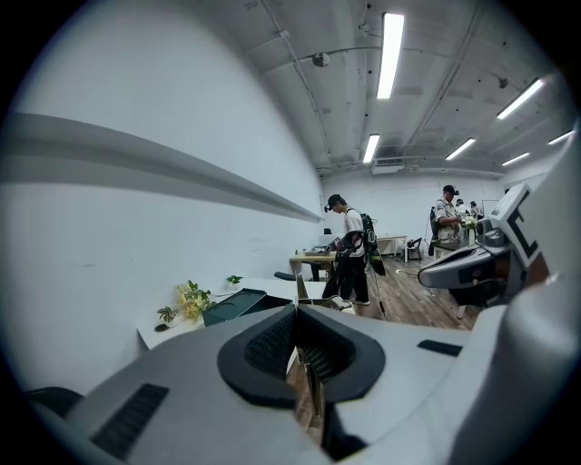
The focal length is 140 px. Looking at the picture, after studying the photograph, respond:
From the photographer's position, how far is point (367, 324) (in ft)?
0.21

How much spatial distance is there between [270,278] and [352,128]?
3.27 m

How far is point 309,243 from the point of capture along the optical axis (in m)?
2.90

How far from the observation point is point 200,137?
51.7cm

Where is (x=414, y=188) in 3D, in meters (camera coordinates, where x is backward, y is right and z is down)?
(-3.441, 3.928, -1.482)

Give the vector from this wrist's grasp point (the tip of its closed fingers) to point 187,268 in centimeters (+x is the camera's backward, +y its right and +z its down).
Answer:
(-48.2, -55.6, 12.5)

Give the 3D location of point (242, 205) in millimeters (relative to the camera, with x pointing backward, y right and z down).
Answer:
(-1054, -409, -230)

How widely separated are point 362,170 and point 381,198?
1.15 metres

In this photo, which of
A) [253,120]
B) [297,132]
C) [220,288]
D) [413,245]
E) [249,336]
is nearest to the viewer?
[249,336]

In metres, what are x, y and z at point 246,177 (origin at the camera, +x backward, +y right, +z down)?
(-0.876, -0.324, -0.391)

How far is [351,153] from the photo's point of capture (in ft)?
10.91

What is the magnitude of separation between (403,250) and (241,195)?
4450mm

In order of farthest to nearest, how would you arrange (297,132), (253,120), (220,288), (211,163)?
(297,132) > (253,120) > (220,288) > (211,163)

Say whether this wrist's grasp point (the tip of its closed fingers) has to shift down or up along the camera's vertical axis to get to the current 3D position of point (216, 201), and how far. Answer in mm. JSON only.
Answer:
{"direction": "up", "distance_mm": 268}

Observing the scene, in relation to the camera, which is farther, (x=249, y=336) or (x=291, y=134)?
(x=291, y=134)

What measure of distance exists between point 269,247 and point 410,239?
4418 mm

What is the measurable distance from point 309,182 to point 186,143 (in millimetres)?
2537

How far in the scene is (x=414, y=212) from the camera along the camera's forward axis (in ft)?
11.33

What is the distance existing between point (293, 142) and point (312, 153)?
1.38m

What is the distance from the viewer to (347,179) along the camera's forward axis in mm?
4264

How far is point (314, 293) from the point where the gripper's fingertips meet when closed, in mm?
635

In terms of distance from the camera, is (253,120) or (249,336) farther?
(253,120)

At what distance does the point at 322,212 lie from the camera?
4.09 m

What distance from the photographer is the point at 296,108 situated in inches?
70.68

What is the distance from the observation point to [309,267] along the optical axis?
8.808 ft

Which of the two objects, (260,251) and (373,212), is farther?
(373,212)

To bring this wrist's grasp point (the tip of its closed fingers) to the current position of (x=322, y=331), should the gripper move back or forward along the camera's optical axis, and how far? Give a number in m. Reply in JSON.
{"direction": "back", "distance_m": 0.036}
